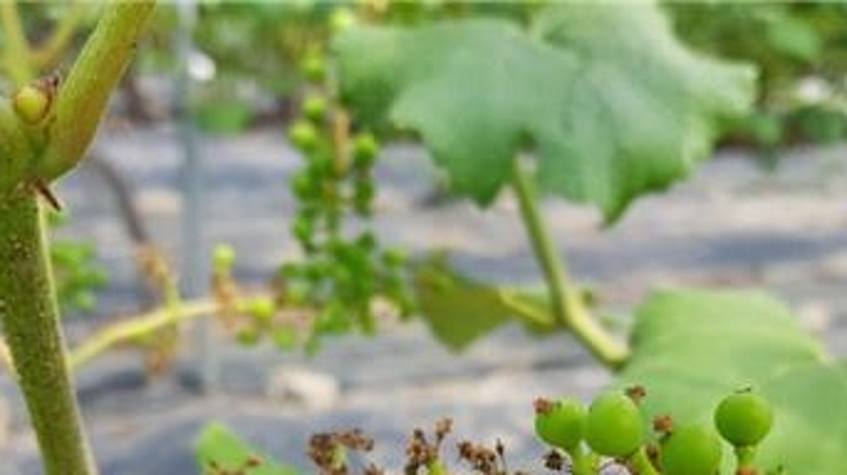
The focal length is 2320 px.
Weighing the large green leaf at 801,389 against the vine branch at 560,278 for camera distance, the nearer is the large green leaf.
